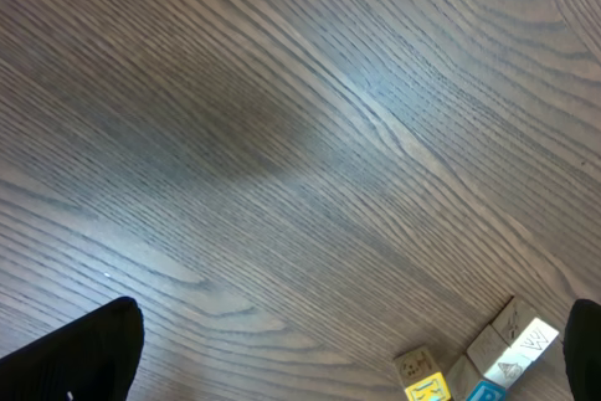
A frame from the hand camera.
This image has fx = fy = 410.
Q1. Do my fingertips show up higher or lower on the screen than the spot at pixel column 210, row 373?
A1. higher

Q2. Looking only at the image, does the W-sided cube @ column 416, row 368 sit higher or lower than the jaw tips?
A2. lower

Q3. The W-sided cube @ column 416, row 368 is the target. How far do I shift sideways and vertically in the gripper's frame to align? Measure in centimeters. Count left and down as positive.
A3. -5.2, 19.0

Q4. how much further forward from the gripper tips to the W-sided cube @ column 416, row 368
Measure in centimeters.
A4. 13.9

